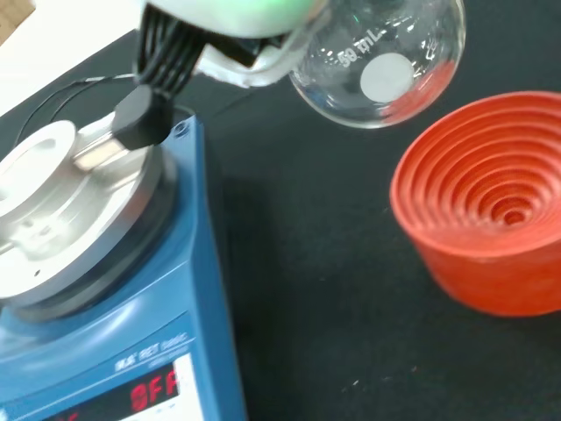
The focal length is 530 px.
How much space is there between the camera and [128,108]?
0.981 ft

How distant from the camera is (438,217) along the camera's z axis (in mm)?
259

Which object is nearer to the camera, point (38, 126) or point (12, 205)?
point (12, 205)

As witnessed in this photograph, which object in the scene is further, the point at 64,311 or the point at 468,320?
the point at 64,311

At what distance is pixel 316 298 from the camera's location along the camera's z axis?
1.010 ft

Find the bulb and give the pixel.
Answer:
[379,60]

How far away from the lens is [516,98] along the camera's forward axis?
0.262 meters

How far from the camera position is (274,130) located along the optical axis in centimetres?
43.7

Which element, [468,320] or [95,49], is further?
[95,49]

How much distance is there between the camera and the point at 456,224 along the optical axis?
0.262 m

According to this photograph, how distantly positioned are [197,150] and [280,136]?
8.9cm

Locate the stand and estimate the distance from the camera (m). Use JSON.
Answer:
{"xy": [488, 202], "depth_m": 0.278}

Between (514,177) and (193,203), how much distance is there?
0.585ft

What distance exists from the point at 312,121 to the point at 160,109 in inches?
6.22

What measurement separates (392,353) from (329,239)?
89 mm

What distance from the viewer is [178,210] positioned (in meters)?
0.323

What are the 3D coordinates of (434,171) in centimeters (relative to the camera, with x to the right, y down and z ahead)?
(7.6, -2.0, 27.1)

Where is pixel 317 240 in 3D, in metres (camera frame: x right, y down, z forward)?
(0.022, 0.019, 0.336)

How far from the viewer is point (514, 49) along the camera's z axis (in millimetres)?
354
